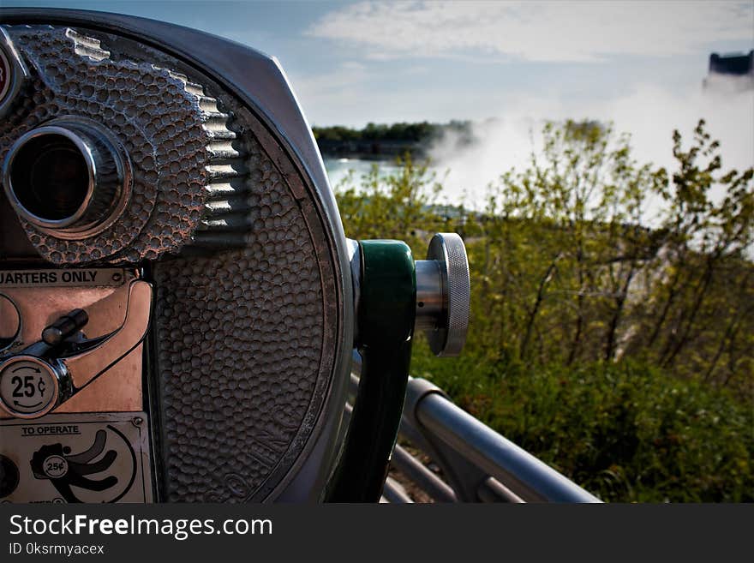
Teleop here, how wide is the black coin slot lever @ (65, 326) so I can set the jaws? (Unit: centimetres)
1.0 centimetres or so.

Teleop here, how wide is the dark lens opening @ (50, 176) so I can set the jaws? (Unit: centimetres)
4.0 centimetres or so.

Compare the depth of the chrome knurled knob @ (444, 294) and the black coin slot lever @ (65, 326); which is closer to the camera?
Pretty sure it's the black coin slot lever.

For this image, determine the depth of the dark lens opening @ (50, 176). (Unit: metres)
Roughly 0.479 metres.

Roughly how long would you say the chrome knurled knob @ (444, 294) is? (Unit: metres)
close to 0.069 metres

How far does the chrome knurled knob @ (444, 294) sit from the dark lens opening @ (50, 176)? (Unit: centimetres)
Around 22.1 centimetres, point to point.

